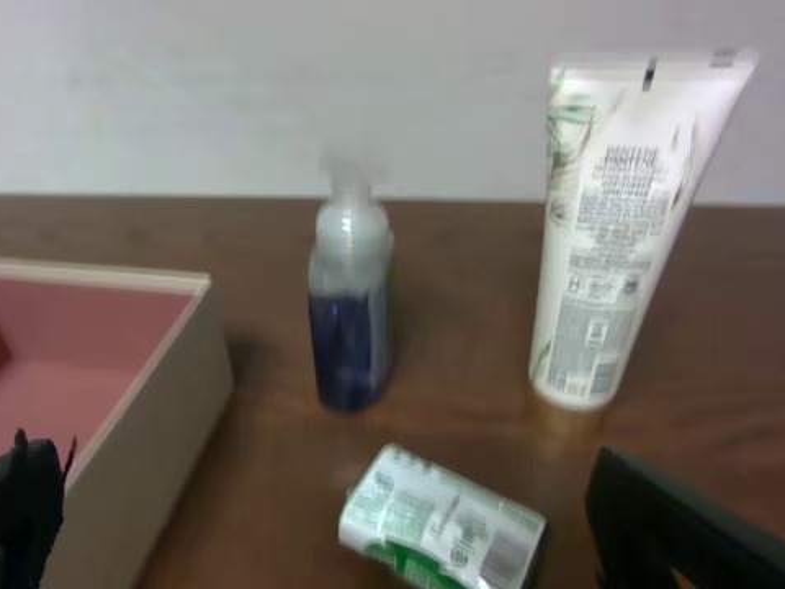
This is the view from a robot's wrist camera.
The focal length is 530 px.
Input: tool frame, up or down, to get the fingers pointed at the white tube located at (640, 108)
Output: up
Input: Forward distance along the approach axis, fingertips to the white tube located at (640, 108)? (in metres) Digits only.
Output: 0.17
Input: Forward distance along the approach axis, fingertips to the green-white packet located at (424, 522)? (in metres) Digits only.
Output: 0.11
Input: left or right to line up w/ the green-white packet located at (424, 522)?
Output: right
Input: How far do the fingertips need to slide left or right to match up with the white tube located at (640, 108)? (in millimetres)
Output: right by 134
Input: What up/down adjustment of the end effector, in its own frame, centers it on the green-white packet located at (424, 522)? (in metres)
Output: down by 0.13
